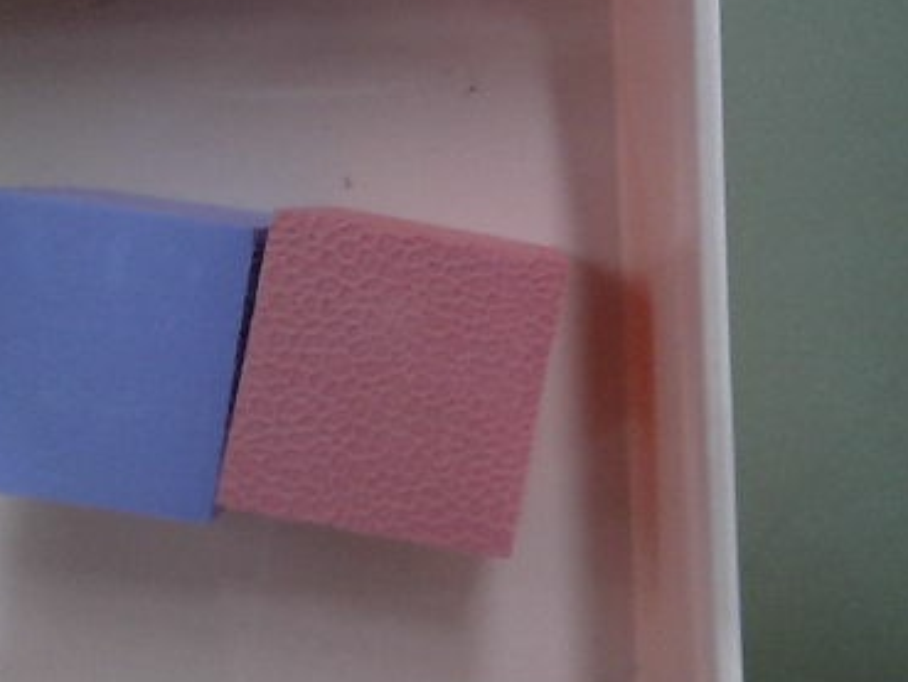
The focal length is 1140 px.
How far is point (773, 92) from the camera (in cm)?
29.2
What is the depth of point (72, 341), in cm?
23.1
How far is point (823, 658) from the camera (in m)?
0.292
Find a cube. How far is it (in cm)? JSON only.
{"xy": [89, 363], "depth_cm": 23.1}
